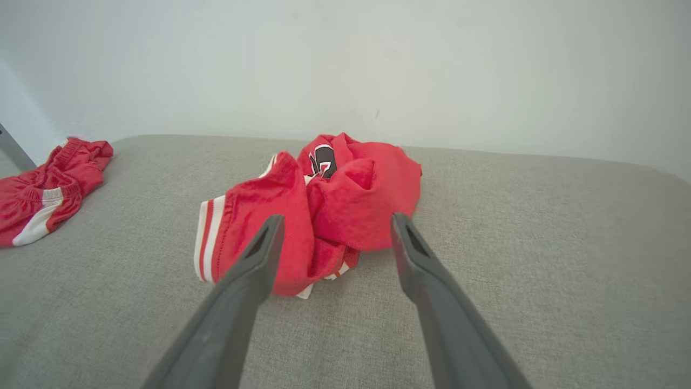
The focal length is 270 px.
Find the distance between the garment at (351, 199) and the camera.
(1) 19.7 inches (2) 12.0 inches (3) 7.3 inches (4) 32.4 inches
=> (3) 7.3 inches
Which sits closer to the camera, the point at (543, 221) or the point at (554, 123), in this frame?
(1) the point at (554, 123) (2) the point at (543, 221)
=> (2) the point at (543, 221)
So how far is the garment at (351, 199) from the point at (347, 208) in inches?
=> 0.3 inches
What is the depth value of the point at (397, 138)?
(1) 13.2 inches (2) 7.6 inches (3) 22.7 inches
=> (3) 22.7 inches
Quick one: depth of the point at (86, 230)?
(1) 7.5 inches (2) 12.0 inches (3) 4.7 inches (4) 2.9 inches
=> (2) 12.0 inches
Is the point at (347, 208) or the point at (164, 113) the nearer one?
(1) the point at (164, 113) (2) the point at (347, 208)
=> (2) the point at (347, 208)
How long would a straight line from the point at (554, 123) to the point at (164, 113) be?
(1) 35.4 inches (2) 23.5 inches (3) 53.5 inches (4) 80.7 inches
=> (1) 35.4 inches
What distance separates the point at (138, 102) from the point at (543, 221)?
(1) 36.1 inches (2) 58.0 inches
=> (1) 36.1 inches
